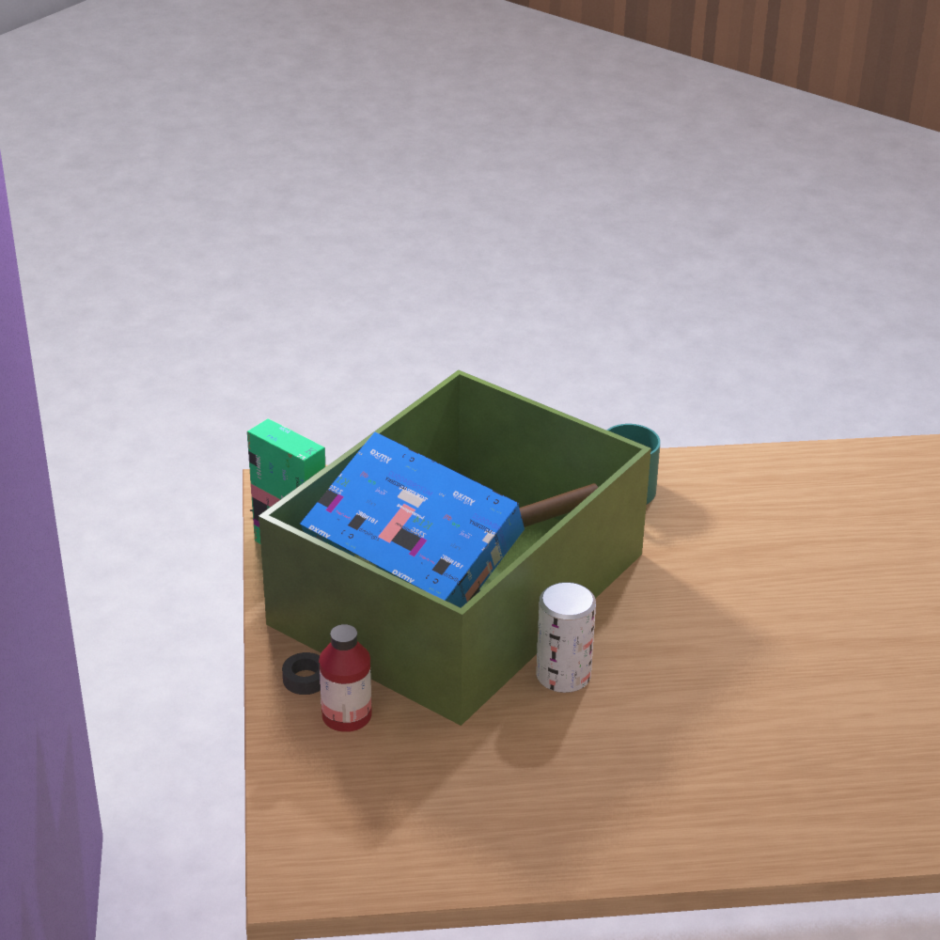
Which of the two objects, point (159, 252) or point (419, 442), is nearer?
point (419, 442)

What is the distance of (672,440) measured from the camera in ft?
12.813

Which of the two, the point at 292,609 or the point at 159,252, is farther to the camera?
the point at 159,252

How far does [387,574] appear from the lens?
2.136 metres

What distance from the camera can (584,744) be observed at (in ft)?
7.083

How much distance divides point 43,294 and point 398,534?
7.817 ft

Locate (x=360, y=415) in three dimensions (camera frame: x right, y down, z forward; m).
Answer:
(-0.232, -0.117, 3.968)

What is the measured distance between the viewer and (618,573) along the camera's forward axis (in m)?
2.404

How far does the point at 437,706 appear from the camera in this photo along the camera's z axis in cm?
219.0

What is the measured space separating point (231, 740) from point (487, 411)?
0.977 metres

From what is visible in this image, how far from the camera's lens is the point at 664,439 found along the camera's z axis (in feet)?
12.820

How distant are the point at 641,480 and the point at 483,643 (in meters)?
0.341

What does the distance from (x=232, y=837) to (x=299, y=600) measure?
2.874 ft

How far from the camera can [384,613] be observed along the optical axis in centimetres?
216.5

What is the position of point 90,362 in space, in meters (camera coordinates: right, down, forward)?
(-0.836, -0.237, 4.121)

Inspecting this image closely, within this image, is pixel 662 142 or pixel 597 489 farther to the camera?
pixel 662 142

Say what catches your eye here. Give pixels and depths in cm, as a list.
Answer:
- box (416,520): 221.1 cm

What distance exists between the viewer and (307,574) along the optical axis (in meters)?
2.219
